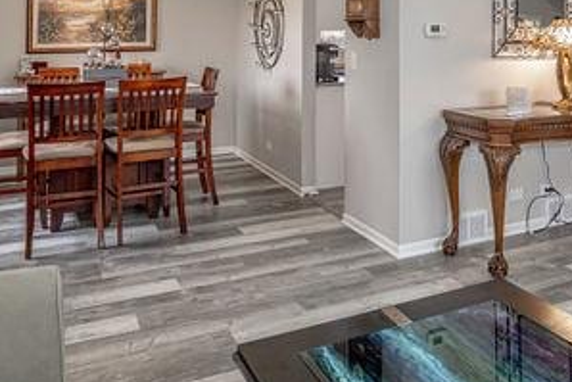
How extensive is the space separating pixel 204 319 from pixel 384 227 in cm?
144

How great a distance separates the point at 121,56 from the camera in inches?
285

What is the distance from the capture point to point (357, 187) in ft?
14.9

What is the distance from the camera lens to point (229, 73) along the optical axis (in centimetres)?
767

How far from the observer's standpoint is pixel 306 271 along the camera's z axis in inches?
150

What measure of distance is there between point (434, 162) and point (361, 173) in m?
0.60

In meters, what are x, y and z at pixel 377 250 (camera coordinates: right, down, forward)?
(0.59, 0.38, 4.15)

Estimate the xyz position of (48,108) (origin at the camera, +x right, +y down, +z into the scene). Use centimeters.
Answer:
(-145, -53, 433)

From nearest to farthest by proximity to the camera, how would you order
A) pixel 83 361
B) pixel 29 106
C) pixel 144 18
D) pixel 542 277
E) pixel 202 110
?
pixel 83 361, pixel 542 277, pixel 29 106, pixel 202 110, pixel 144 18

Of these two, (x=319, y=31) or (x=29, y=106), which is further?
(x=319, y=31)

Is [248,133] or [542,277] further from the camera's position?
[248,133]

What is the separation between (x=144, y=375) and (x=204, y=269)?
3.96 ft

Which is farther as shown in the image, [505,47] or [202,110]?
[202,110]

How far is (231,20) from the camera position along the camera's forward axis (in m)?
7.53

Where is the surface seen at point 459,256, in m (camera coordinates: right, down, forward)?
(1.09, 0.41, 3.97)

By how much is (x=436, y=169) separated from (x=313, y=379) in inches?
102

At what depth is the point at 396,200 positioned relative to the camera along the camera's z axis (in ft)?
13.3

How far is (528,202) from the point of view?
4317 mm

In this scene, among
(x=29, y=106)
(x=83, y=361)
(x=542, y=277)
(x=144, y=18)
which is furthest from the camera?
(x=144, y=18)

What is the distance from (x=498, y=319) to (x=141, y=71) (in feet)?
17.6

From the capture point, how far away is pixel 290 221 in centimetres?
489

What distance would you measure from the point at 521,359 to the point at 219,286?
213cm

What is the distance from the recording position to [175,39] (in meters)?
7.38
